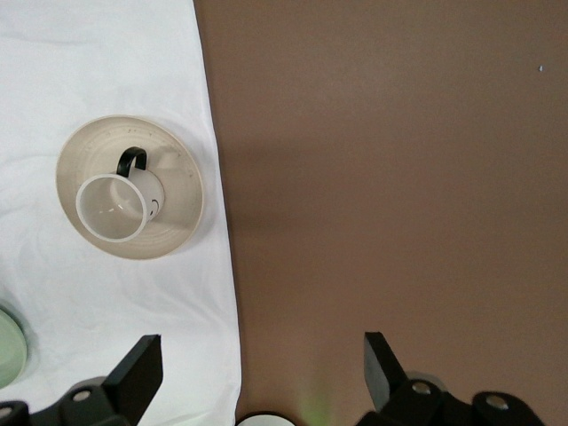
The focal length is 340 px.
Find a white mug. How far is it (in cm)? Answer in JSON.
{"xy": [115, 204], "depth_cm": 55.0}
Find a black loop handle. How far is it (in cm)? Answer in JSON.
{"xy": [133, 153], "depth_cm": 47.2}
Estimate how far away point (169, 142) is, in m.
0.522
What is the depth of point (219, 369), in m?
0.645
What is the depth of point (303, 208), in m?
0.555
